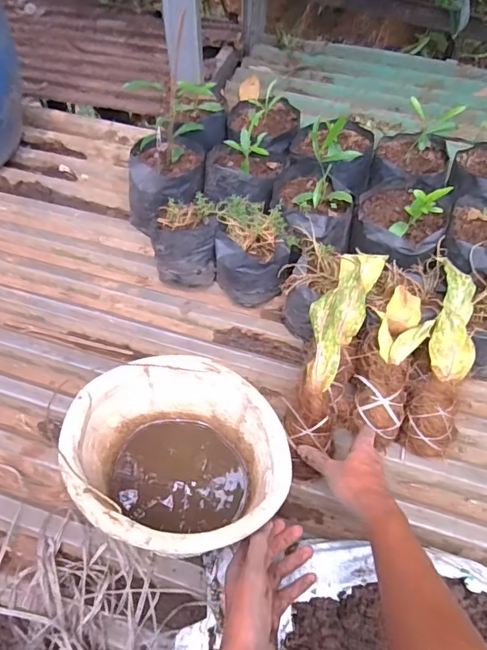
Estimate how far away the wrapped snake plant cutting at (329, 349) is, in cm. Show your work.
Opposite edges: (354, 254), (295, 452)
Actual size ≈ 28.4 cm
Apparent size = √((354 - 295)² + (452 - 254)²) = 207 px
Focal length ≈ 490 px
Distance = focal length × actual size / apparent size = 490 × 28.4 / 207 = 67.2 cm
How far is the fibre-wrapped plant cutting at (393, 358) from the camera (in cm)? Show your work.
Opposite edges: (404, 286), (359, 428)
Actual size ≈ 21.4 cm
Apparent size = √((404 - 359)² + (428 - 286)²) = 149 px
Distance = focal length × actual size / apparent size = 490 × 21.4 / 149 = 70.4 cm
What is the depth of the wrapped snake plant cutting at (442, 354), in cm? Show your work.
Opposite edges: (466, 274), (421, 456)
Actual size ≈ 27.7 cm
Apparent size = √((466 - 421)² + (456 - 274)²) = 187 px
Distance = focal length × actual size / apparent size = 490 × 27.7 / 187 = 72.6 cm
